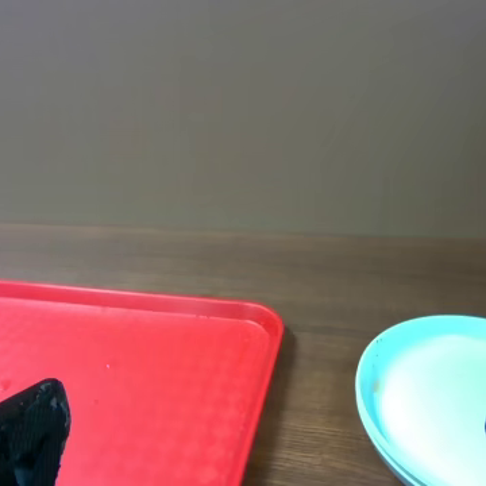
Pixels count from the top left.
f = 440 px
The side offset from the fingertips to the plate at (436, 362) works out to 5.3 inches to the right.
Along where the gripper points, the separation between its tips and the plate at (436, 362) is 8.9 inches.
The off-center distance of the tray at (161, 359) from the gripper centerline is 4.2 inches to the left.
For the fingertips to be even with the tray at (161, 359), the arm must advance 9.5 inches.
